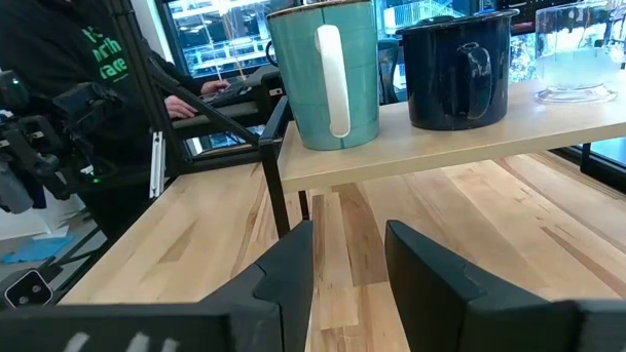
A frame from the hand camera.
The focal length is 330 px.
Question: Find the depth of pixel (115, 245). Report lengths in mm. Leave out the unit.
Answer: 520

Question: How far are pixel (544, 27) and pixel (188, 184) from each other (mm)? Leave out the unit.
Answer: 652

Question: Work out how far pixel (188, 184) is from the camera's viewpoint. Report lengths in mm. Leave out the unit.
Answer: 716

